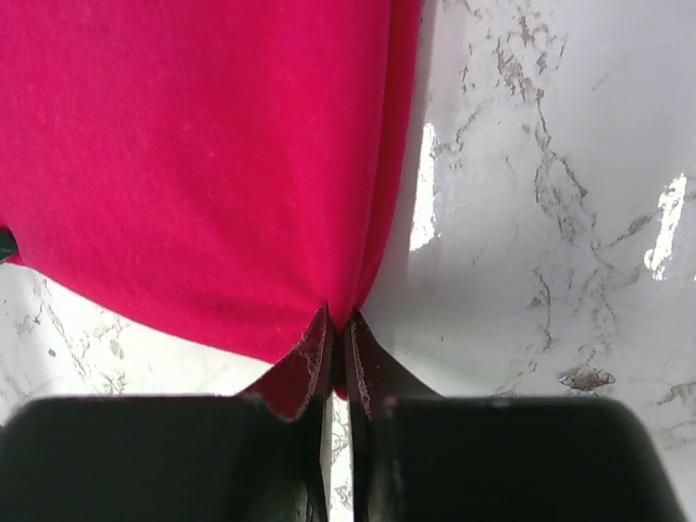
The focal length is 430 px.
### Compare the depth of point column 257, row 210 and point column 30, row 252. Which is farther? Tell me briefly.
Probably point column 30, row 252.

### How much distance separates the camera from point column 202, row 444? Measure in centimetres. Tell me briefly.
Somewhere near 3.2 centimetres.

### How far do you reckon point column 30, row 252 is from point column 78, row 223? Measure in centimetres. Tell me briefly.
It's about 6.3 centimetres.

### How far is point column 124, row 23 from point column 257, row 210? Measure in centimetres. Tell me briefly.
8.5 centimetres

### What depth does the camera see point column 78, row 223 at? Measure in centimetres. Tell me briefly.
Point column 78, row 223 sits about 20.8 centimetres away.

